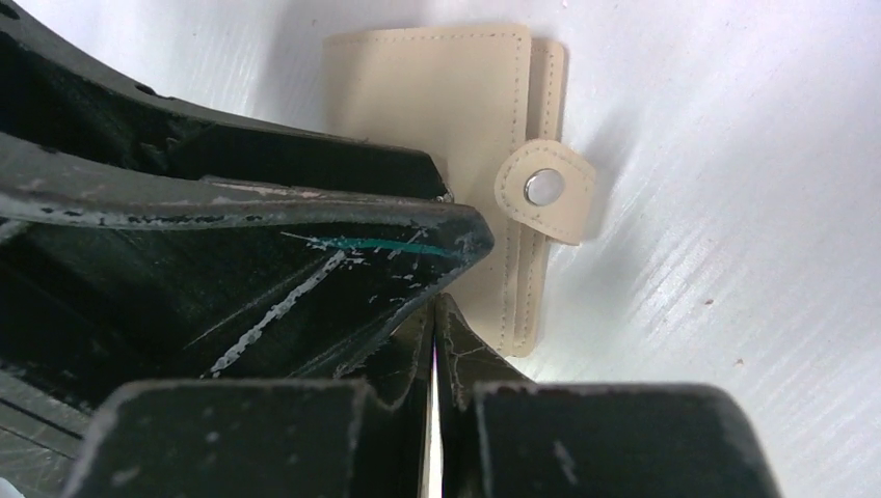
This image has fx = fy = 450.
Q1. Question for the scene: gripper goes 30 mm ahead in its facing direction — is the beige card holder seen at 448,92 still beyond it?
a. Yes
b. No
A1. a

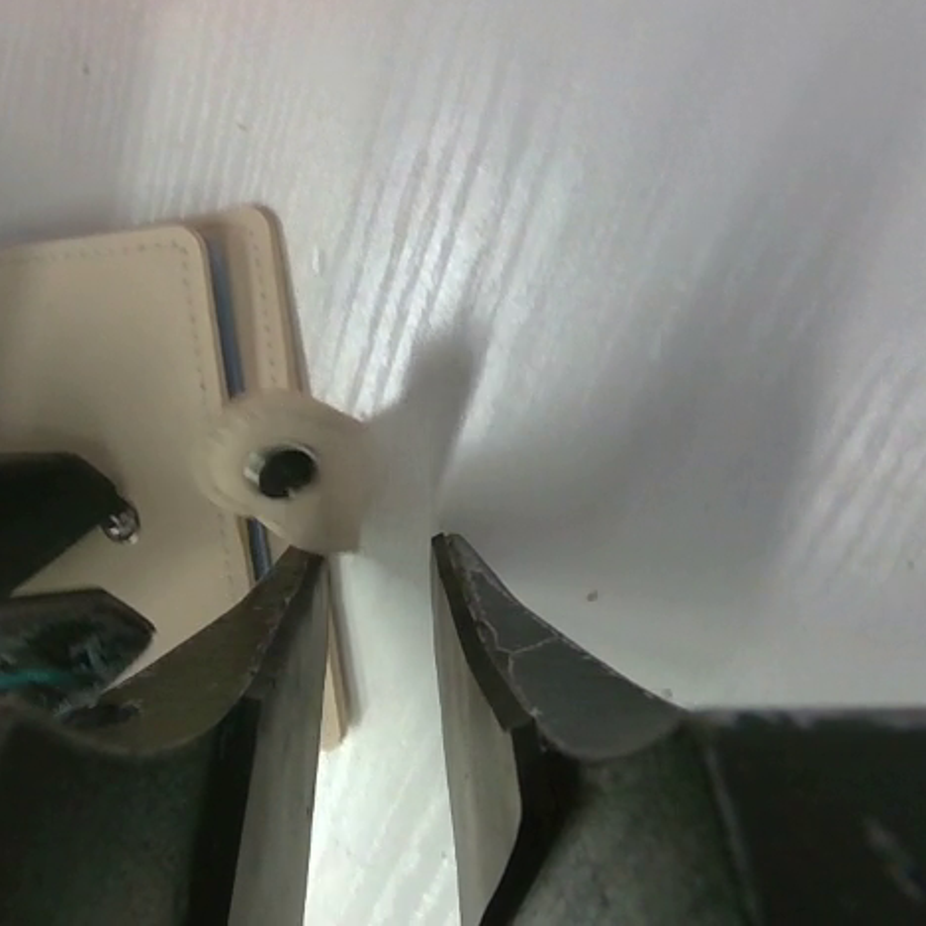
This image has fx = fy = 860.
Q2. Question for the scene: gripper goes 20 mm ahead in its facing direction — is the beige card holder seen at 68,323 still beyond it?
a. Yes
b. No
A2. a

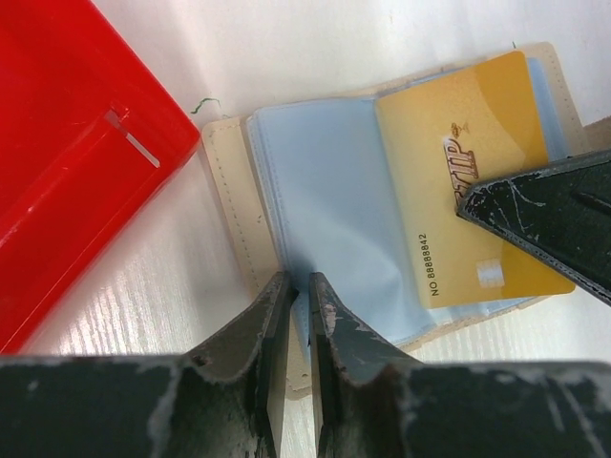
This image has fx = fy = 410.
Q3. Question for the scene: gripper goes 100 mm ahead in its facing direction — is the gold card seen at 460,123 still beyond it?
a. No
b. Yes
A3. a

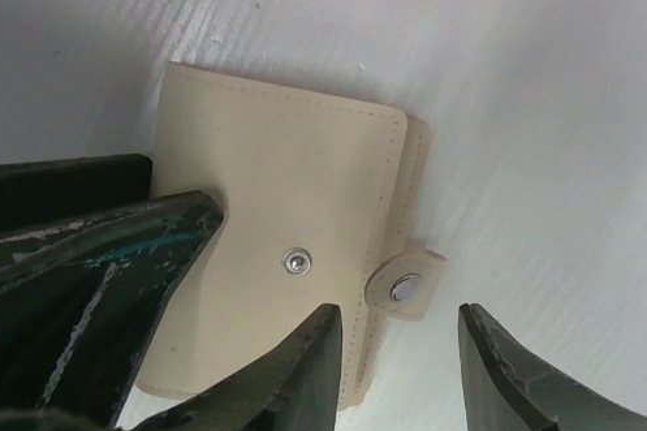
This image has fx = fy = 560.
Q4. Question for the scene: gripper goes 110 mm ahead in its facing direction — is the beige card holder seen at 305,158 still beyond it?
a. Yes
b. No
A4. b

